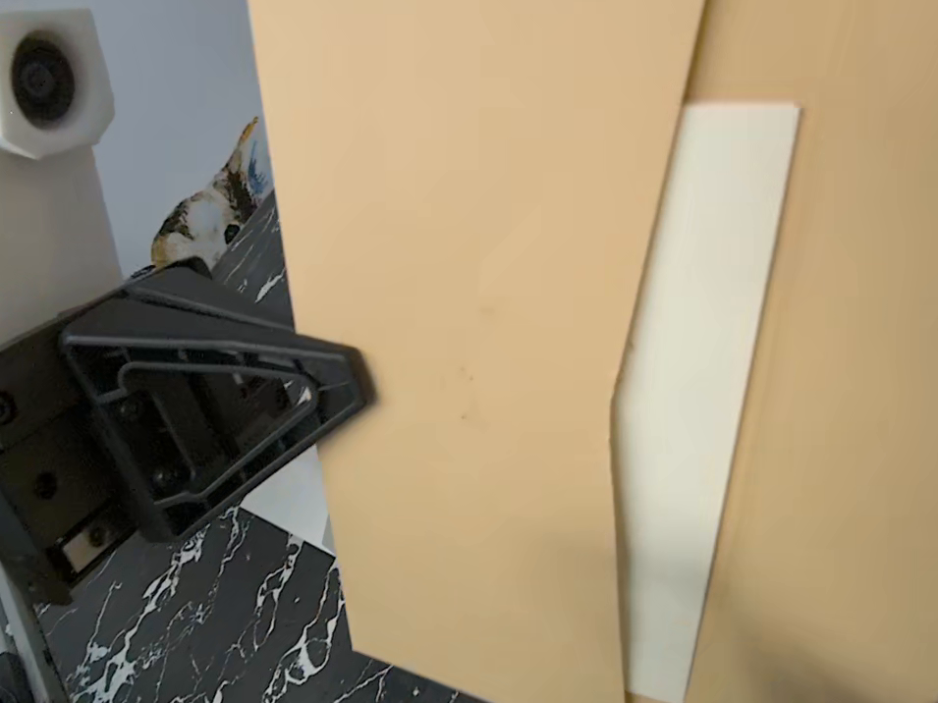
> The white strip at (x=718, y=217), length end to end? (Unit: metres) No need to be exact.
about 0.12 metres
> Verify: width of the white strip at (x=718, y=217) > 0.043 metres? True or false?
false
> Give me the depth of the white strip at (x=718, y=217). (Unit: metres) No need to be exact.
about 0.11 metres
